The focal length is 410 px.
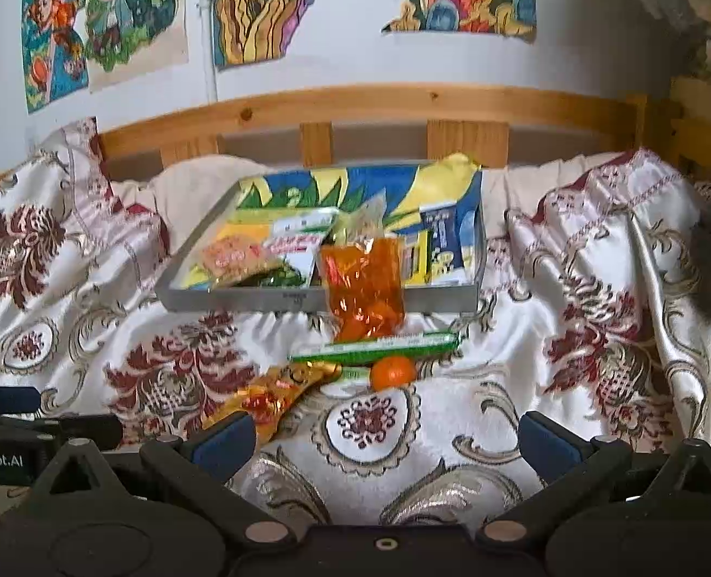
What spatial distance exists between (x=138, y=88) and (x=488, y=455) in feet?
2.698

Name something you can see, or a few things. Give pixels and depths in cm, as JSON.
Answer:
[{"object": "wooden bed rail", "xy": [382, 100], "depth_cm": 54.1}, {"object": "orange translucent bag", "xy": [363, 285], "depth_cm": 33.8}, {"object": "green stick pack", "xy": [375, 347], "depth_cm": 31.0}, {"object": "yellow snack pouch", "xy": [277, 392], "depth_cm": 29.7}, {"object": "small orange fruit", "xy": [392, 371], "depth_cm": 28.9}, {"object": "grey tray", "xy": [252, 302], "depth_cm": 40.3}]

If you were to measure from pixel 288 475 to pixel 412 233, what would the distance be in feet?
0.972

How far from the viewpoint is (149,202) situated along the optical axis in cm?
55.4

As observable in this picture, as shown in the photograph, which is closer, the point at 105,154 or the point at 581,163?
the point at 581,163

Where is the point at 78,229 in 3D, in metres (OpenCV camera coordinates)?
(-0.428, -0.098, 0.516)

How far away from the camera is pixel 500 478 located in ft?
0.585

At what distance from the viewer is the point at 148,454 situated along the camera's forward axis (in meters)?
0.077

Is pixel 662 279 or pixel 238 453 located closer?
pixel 238 453

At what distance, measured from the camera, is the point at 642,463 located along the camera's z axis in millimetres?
69

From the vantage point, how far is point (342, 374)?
0.319 metres

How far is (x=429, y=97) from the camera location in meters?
0.527

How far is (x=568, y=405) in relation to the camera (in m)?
0.216

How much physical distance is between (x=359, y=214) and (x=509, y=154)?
274mm

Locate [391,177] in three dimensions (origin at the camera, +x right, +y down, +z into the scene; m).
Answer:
(0.048, -0.152, 0.542)

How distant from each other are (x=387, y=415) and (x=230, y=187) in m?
0.486

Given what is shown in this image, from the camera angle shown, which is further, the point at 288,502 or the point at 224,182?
the point at 224,182

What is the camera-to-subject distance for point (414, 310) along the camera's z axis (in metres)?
0.361
